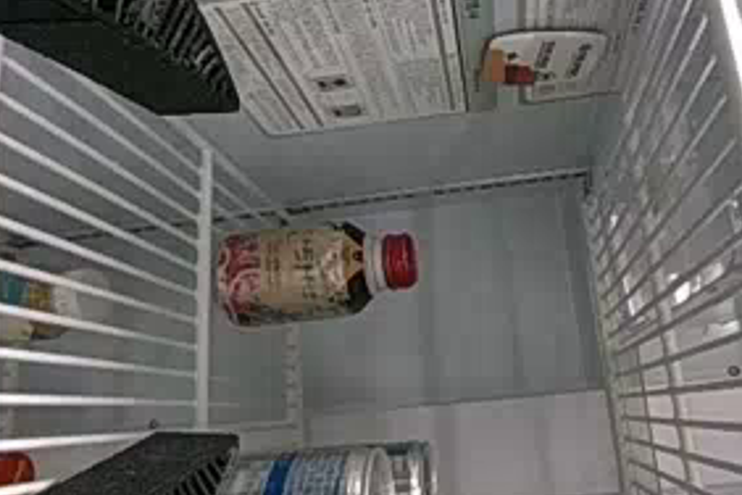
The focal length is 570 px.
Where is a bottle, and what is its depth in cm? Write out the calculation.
Pixel: (306, 275)
Endpoints: (216, 282), (415, 262)
Size in the image = √((415 − 216)² + (282 − 262)²) = 200 px
Real size ≈ 13.0 cm
Depth = focal length × real size / size in the image = 570 × 13.0 / 200 = 37.0 cm
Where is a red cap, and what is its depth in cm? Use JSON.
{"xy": [398, 248], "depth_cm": 37.7}
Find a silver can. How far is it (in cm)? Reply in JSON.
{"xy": [409, 454], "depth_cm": 34.0}
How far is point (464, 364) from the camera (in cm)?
52.0
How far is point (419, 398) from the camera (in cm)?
51.8
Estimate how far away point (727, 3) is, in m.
0.188
